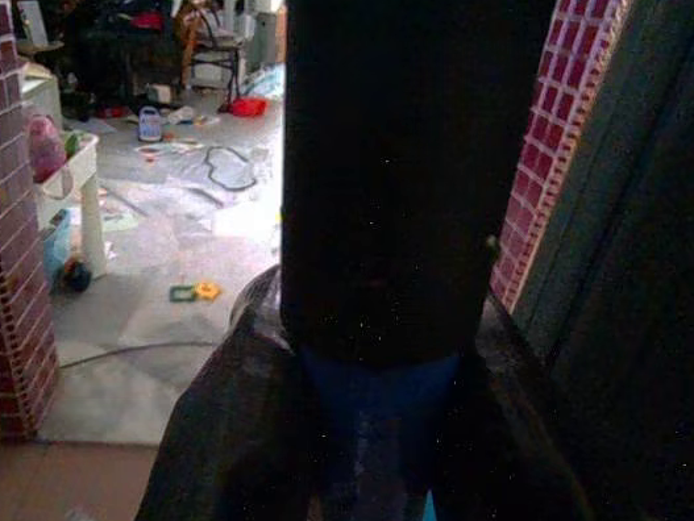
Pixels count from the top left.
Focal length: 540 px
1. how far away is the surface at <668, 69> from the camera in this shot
~79.7 centimeters
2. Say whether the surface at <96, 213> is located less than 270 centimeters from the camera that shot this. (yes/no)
yes
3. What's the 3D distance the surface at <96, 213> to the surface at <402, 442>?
~149.8 centimeters
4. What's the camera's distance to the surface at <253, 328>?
~6.8 centimeters
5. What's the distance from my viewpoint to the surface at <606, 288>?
~94.7 centimeters
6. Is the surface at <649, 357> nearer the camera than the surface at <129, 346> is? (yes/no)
yes
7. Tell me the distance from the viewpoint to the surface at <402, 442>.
~7.0 centimeters
